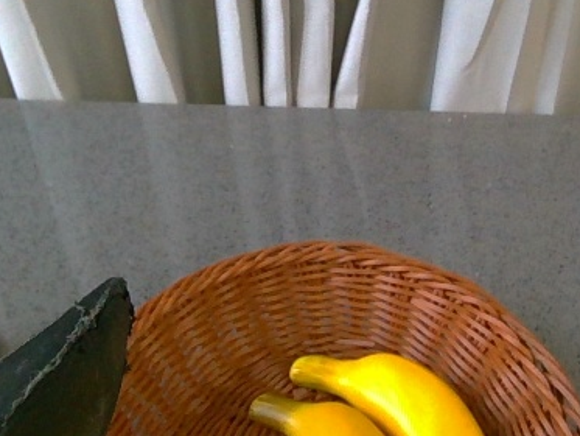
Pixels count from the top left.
The move that takes the tool tip to the wicker basket near [216, 340], in its own frame, is seven centimetres left, eighteen centimetres down and seventeen centimetres forward.
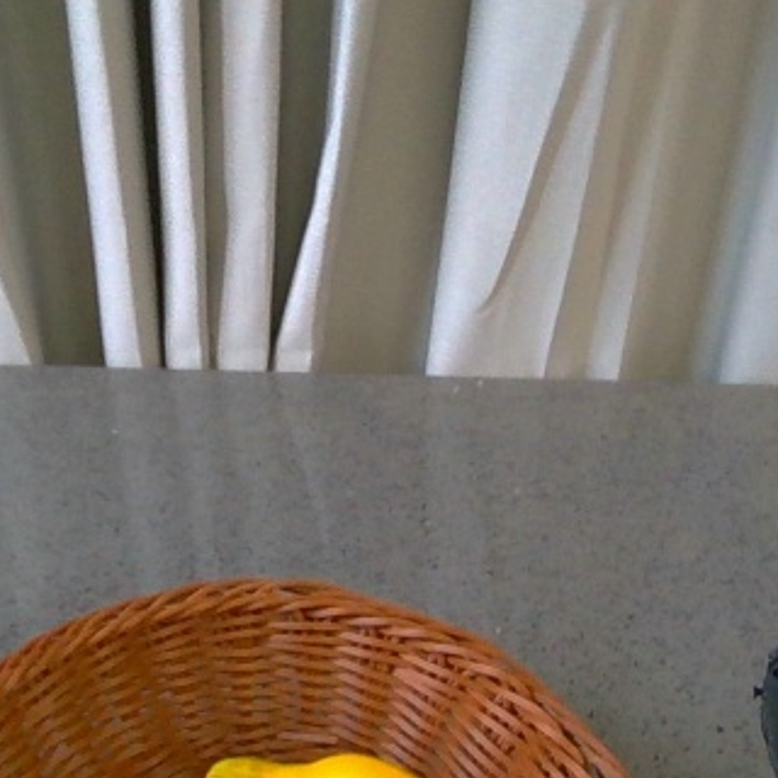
The move that takes the tool tip to the wicker basket near [96, 733], in its own frame, is seven centimetres left, eighteen centimetres down and seventeen centimetres forward.
